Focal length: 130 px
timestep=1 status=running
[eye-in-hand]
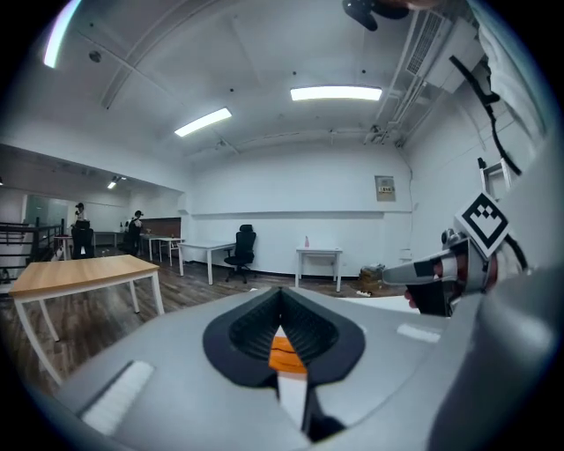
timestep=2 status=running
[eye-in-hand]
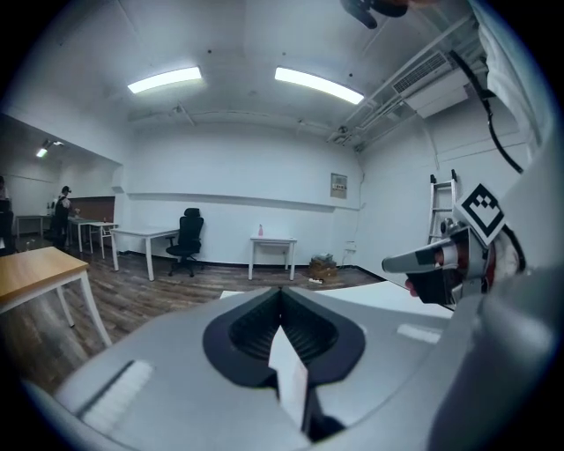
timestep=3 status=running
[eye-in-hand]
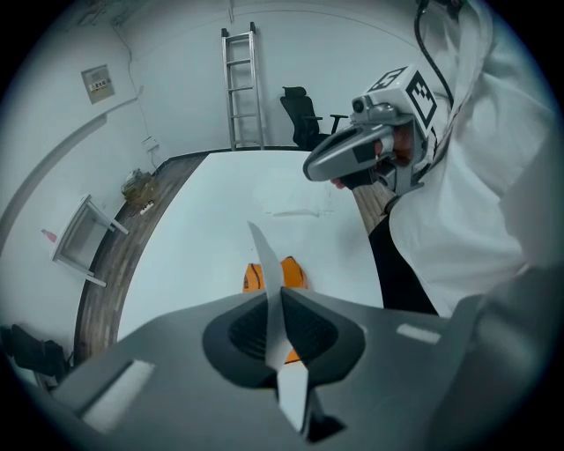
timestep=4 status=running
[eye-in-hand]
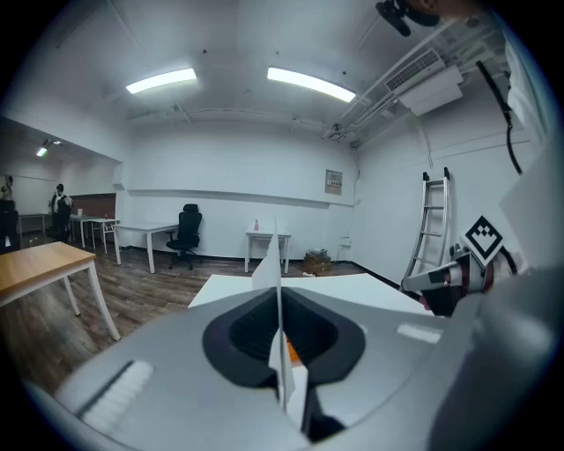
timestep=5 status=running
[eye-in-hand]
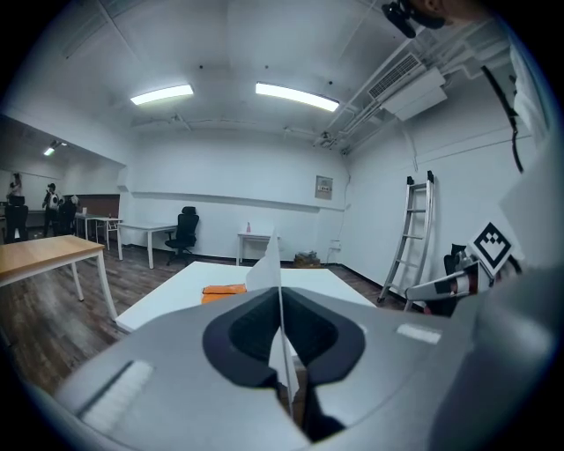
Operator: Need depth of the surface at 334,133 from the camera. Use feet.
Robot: Maybe 7.4 ft.
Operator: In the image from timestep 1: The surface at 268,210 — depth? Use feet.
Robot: 8.4 ft, roughly.
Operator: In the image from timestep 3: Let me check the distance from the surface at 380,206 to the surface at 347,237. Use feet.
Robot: Roughly 4.6 ft.
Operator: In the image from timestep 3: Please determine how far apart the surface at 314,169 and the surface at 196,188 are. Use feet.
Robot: It's about 1.3 ft.
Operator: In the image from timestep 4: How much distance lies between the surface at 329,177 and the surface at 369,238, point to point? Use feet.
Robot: That's roughly 4.7 ft.
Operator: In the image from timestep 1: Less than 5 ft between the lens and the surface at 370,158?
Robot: No.
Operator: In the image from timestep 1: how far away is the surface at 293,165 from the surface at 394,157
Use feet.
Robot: Roughly 6.7 ft in a straight line.
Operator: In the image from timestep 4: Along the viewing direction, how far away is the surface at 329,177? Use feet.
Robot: 8.2 ft or so.
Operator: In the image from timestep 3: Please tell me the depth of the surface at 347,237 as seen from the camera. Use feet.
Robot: Depth: 1.0 ft.
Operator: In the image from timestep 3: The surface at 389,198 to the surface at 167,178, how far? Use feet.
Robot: That's roughly 10.1 ft.
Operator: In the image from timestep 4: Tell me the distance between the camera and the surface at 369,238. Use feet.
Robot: Roughly 7.2 ft.
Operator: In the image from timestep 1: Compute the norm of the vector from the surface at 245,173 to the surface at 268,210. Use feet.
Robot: Around 3.2 ft.
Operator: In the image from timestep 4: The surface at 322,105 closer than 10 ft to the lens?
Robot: Yes.
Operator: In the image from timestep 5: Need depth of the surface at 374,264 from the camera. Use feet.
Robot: That's 6.1 ft.
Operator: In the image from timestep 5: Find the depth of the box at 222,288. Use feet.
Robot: Somewhere near 1.2 ft.
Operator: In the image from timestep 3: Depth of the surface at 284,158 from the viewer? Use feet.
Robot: It's roughly 1.7 ft from the lens.
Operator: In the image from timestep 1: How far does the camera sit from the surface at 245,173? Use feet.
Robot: I'd say 8.9 ft.
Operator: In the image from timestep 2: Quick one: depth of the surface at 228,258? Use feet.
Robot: 7.5 ft from the camera.
